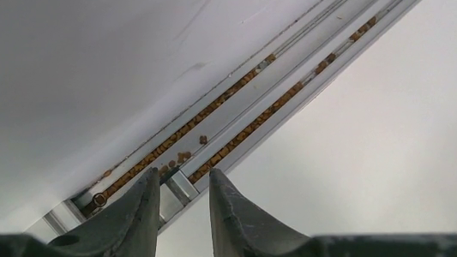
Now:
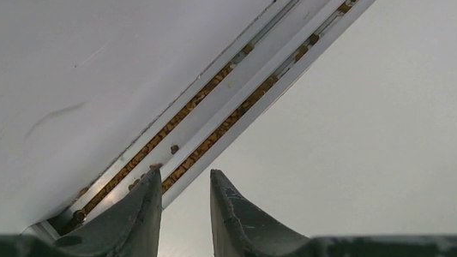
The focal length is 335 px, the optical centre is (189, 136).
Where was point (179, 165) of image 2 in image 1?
[216, 153]
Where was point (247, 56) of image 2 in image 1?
[271, 64]
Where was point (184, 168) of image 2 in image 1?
[221, 155]
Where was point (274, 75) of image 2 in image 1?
[300, 83]
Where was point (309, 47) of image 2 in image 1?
[327, 64]
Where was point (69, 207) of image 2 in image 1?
[88, 190]
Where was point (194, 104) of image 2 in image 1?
[223, 100]
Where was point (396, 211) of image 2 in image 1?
[393, 203]
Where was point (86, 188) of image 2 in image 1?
[110, 171]
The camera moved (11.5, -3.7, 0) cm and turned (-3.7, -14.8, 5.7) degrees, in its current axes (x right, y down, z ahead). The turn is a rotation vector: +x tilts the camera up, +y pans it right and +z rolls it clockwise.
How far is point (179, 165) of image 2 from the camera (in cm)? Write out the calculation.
In image 1: (216, 153)
Lens distortion: small
Corrected for the turn = (216, 153) rotated by (3.7, 14.8, -5.7) degrees = (307, 124)
Disparity in x = 307 - 179 = 128 px
Pixels from centre = 307 - 189 = 118 px
Depth = (focal length × move right - pixels from centre × move ahead) / disparity = (335 × 11.5 - 118 × 0) / 128 = (3852.5 - 0) / 128 = 3852.5 / 128 = 30.1 cm
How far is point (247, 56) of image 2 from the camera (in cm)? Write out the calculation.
In image 1: (271, 64)
Lens distortion: small
Corrected for the turn = (271, 64) rotated by (3.7, 14.8, -5.7) degrees = (364, 19)
Disparity in x = 364 - 247 = 117 px
Pixels from centre = 364 - 189 = 175 px
Depth = (focal length × move right - pixels from centre × move ahead) / disparity = (335 × 11.5 - 175 × 0) / 117 = (3852.5 - 0) / 117 = 3852.5 / 117 = 32.9 cm
